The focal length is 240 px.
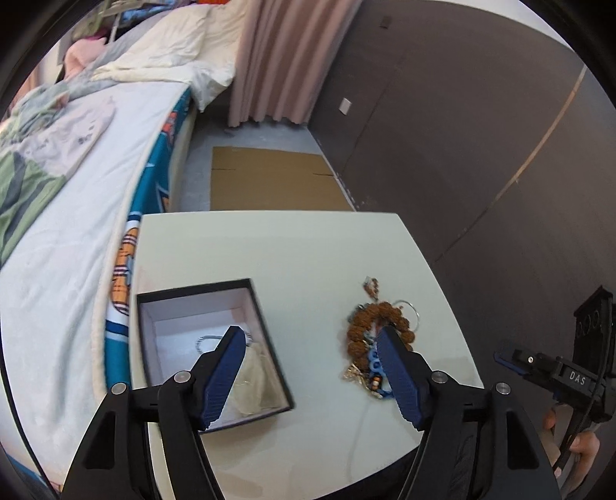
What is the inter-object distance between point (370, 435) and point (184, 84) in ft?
3.68

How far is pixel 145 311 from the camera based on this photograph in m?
0.17

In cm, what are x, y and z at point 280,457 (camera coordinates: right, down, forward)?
(-2.7, 17.6, 16.6)

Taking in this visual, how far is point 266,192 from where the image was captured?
41.38 inches

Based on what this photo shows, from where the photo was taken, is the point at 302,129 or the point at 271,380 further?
the point at 302,129

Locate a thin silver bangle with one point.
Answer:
(411, 311)

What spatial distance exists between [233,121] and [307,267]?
1325 mm

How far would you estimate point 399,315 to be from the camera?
0.27 meters

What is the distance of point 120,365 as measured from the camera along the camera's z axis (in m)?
0.16

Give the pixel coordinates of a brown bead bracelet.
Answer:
(369, 319)

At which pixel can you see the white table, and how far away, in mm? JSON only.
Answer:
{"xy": [288, 261], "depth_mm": 300}

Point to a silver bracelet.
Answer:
(210, 340)

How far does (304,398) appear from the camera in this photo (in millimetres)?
209

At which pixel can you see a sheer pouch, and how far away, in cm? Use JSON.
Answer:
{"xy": [254, 376], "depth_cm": 17.5}

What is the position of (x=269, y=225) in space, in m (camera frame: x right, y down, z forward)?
(-0.056, -0.057, 0.323)

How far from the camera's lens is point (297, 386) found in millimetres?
215

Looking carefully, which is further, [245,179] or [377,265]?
[245,179]

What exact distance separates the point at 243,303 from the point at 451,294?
71.6 cm

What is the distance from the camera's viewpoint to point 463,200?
0.62 meters

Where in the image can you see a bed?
(76,192)

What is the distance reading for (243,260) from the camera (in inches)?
10.95

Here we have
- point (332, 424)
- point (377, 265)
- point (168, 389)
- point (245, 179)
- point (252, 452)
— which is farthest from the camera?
point (245, 179)

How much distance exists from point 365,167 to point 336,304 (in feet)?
3.20
